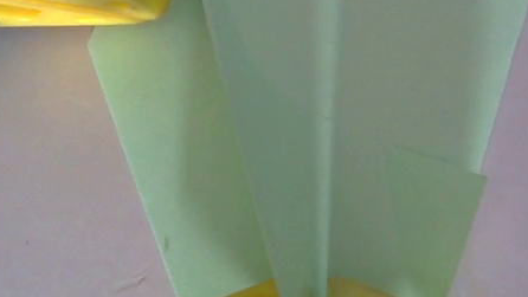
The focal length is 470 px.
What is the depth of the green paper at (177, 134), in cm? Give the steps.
Real size ≈ 2.5 cm
Edge pixels: (125, 149), (231, 120)
Size in pixels = √((231 - 125)² + (149 - 120)²) = 110 px
Distance from the camera = focal length · real size / size in pixels = 470 · 2.5 / 110 = 10.7 cm
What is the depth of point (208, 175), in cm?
10.6
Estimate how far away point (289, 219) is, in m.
0.103
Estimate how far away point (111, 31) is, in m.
0.113
